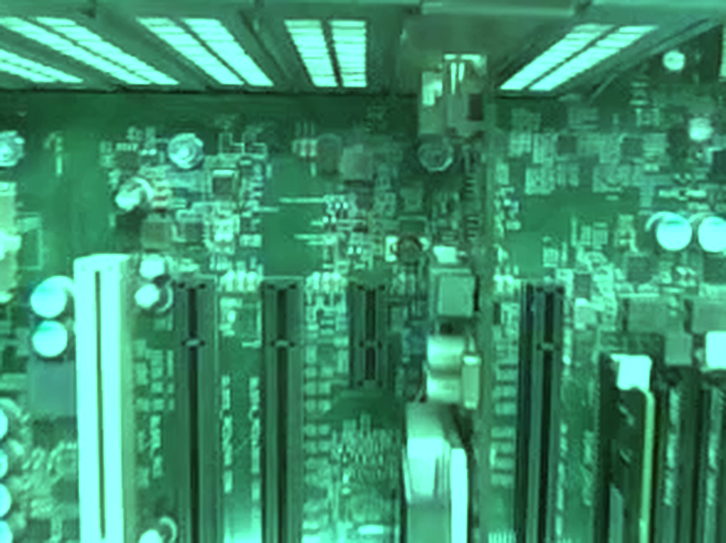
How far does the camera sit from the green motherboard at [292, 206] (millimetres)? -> 230
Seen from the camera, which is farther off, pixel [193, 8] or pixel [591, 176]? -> pixel [591, 176]
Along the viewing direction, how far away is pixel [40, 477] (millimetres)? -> 233
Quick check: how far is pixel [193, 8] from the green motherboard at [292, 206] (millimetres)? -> 103
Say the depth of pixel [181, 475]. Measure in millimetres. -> 232
